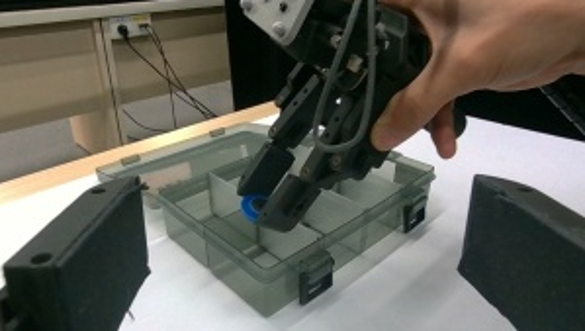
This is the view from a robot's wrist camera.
**Question:** Would you say the point at (x=439, y=273) or the point at (x=439, y=104) is farther from the camera? Tell me briefly.
**Answer:** The point at (x=439, y=273) lies farther out.

**Question:** What distance is the point at (x=492, y=169) from the camera at, in millimetres? Tell me briefly.
**Answer:** I'd say 466 millimeters.

**Question:** The point at (x=63, y=0) is how far from the camera, in millimetres? Tell me briefly.
**Answer:** Roughly 1126 millimeters.

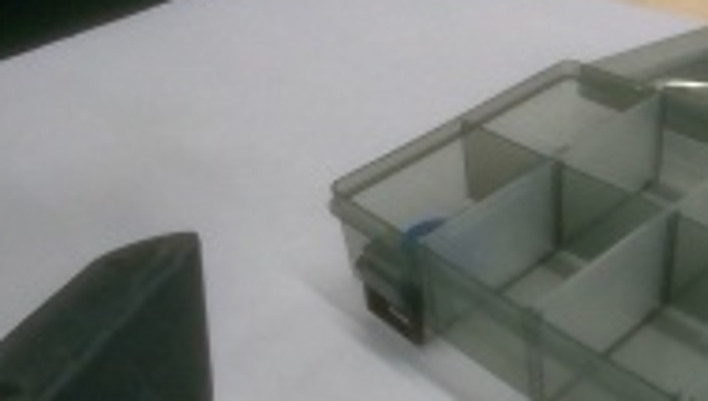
**Question:** Would you say the point at (x=162, y=110) or the point at (x=226, y=350) is farther from the camera? Tell me briefly.
**Answer:** The point at (x=162, y=110) lies farther out.

**Question:** What distance is the point at (x=687, y=140) from the camera at, in millimetres? Tell me briefly.
**Answer:** I'd say 313 millimeters.

**Question:** The point at (x=440, y=249) is how far from the camera, in millimetres? Tell me briefly.
**Answer:** Roughly 259 millimeters.

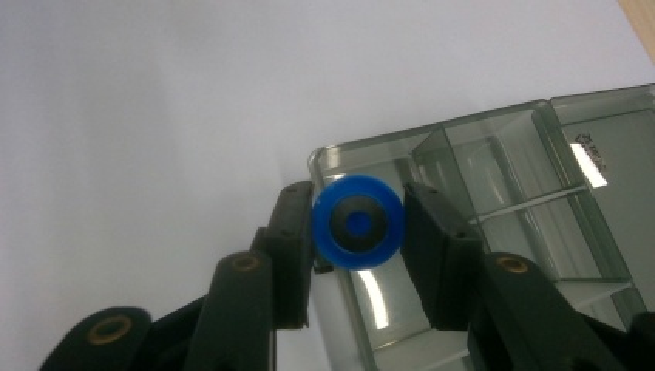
**Question:** Would you say the point at (x=620, y=34) or the point at (x=81, y=282) is farther from the camera? Tell me briefly.
**Answer:** The point at (x=620, y=34) lies farther out.

**Question:** What distance is the point at (x=184, y=328) from the camera at, in millimetres? Tell me briefly.
**Answer:** I'd say 64 millimeters.

**Question:** The point at (x=349, y=121) is how far from the camera, in millimetres? Tell me briefly.
**Answer:** Roughly 200 millimeters.

